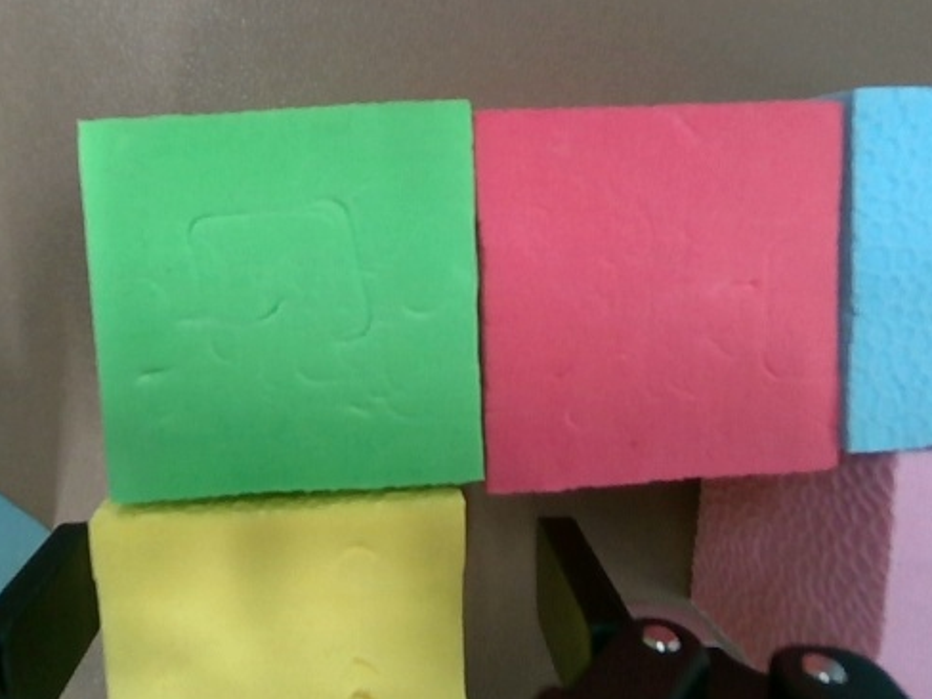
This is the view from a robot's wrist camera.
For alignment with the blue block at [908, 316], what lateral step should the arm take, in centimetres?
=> right 10.0
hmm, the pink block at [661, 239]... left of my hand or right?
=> right
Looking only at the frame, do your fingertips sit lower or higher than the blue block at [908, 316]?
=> lower
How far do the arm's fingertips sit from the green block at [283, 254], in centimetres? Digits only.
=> 7.9
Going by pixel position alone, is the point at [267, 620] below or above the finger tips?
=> below
